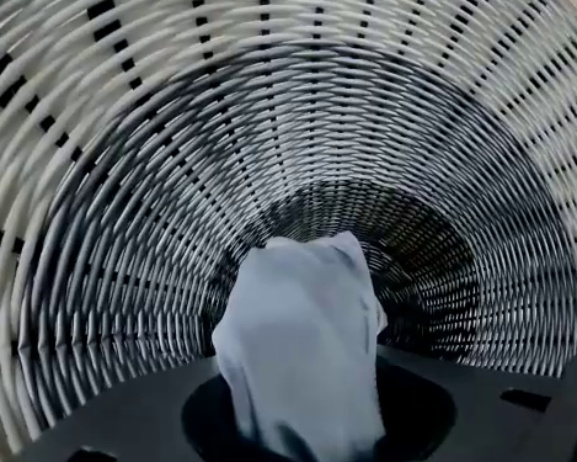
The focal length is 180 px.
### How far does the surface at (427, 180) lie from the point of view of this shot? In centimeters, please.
19.2

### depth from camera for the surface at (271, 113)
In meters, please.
0.136

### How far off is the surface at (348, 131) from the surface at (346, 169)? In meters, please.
0.047

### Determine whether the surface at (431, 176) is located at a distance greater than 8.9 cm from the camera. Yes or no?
yes

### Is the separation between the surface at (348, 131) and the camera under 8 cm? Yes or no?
no

